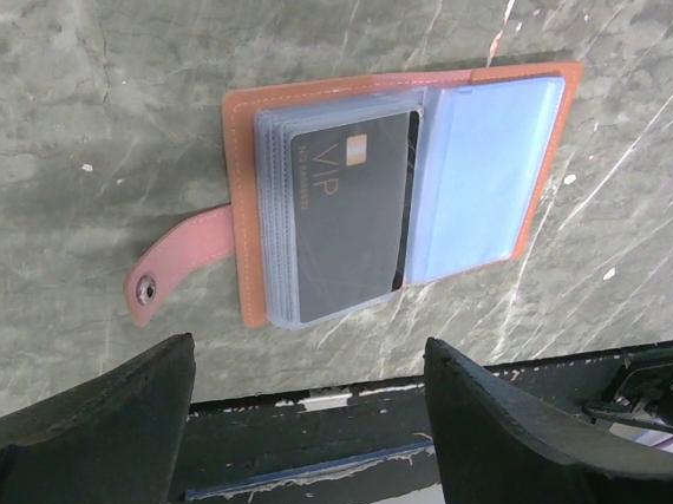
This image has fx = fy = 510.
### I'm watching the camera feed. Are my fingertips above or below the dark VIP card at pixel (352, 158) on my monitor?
below

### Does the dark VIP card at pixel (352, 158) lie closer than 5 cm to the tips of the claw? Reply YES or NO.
NO

